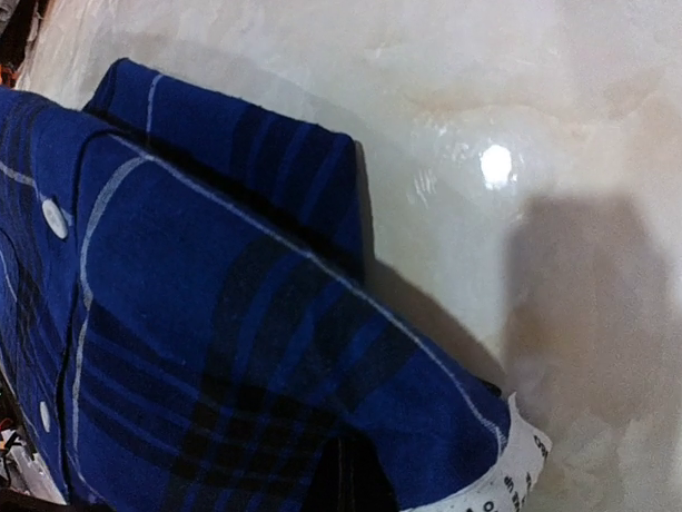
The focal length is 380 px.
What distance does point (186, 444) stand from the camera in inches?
3.25

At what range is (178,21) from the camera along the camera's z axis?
5.17 inches

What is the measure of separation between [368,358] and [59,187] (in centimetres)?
8.9

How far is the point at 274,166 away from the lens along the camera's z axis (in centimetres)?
9.5

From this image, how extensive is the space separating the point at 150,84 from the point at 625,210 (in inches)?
5.47

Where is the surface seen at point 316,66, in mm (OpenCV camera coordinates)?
(-7, -55, 100)

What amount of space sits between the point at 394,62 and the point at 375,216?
0.134ft

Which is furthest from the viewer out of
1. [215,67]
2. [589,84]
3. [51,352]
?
[215,67]

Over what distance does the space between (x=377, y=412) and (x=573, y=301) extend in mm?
49

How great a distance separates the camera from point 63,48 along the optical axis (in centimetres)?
20.5

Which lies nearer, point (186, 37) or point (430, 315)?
point (430, 315)

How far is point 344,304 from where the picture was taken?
73 millimetres

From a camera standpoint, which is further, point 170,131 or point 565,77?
point 170,131

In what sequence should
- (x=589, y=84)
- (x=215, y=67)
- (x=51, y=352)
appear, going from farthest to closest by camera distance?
(x=215, y=67), (x=51, y=352), (x=589, y=84)

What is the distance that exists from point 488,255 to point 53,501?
624 millimetres

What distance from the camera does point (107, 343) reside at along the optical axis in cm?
8.0

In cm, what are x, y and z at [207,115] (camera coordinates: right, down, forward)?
(-3.9, -4.1, 10.0)

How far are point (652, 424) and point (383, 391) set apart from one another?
68mm

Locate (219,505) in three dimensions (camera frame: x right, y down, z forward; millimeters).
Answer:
(-34, 71, 88)

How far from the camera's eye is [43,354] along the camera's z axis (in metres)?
0.103

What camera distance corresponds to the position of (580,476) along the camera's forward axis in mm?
72

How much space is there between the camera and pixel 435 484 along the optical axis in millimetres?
60

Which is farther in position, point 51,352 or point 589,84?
point 51,352
